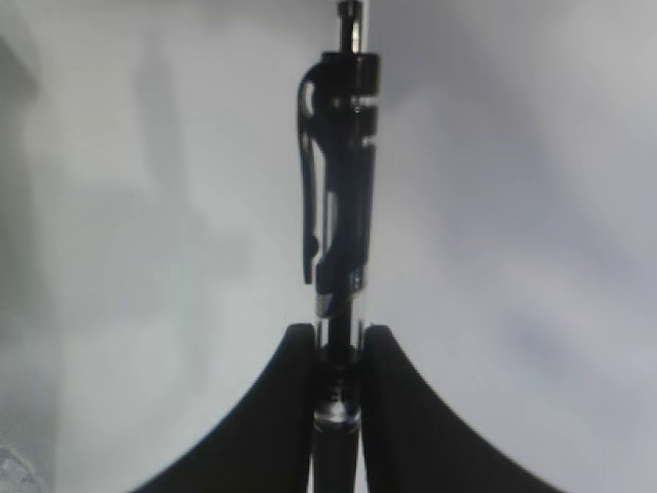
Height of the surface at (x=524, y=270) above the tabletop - 0.0 centimetres.
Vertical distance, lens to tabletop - 22.4 centimetres.
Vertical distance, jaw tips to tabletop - 10.7 centimetres.
